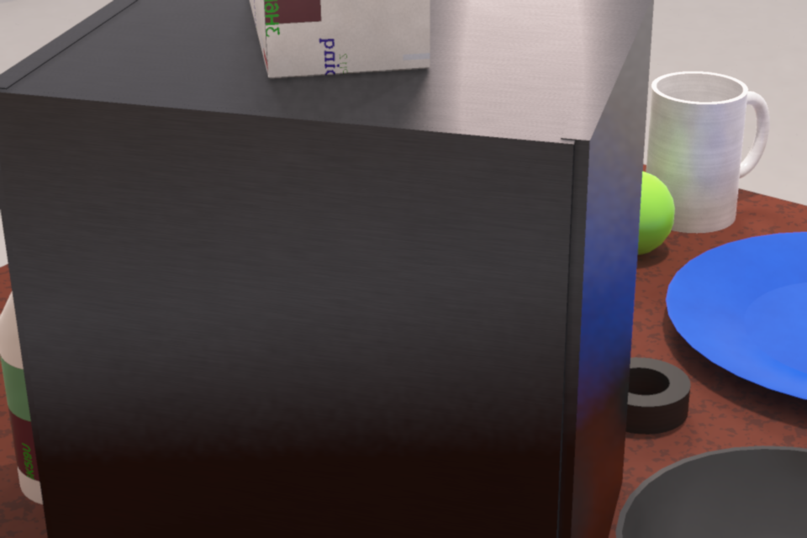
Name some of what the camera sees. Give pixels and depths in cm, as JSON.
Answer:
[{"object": "mug", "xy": [703, 145], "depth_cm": 108.0}]

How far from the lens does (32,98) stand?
0.592m

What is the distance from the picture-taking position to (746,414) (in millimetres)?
888

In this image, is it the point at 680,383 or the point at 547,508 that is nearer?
the point at 547,508

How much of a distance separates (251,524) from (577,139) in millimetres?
235

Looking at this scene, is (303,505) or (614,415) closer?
(303,505)

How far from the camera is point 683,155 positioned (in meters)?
1.087

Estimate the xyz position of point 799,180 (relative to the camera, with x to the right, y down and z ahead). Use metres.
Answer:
(0.841, -0.188, 3.189)

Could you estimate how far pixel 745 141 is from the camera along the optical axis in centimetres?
338.7

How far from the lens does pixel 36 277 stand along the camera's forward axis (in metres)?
0.630

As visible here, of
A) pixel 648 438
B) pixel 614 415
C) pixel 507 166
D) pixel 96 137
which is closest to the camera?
pixel 507 166

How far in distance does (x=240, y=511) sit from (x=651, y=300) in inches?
17.36

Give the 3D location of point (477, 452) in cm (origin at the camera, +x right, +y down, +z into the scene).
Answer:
(3.0, 7.4, 60.9)

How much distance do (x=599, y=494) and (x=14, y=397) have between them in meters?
0.310

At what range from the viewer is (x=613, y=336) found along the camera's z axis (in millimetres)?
694

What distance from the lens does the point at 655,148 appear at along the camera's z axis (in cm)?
110.4

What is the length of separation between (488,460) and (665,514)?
0.589 feet

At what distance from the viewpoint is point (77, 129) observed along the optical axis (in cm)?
59.2
